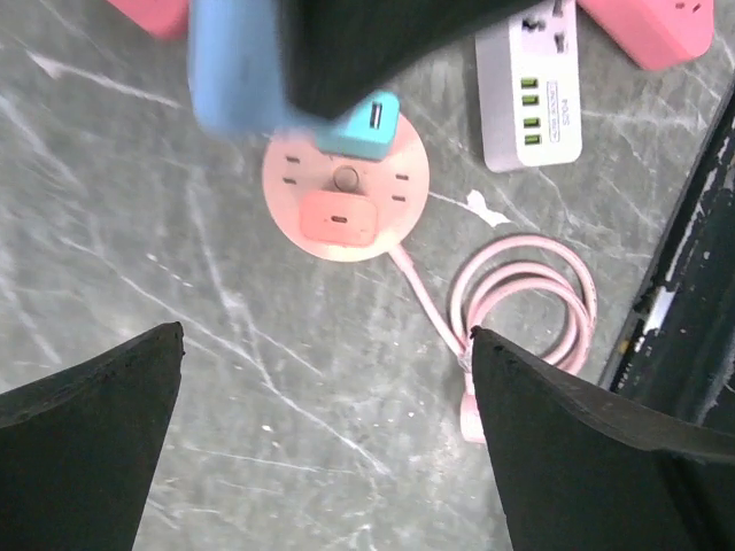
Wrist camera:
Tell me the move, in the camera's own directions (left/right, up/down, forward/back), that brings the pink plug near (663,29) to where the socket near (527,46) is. Left by 79 mm; down by 12 mm; back by 2 mm.
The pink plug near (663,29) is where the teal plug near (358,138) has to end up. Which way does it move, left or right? Right.
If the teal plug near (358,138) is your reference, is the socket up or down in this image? Up.
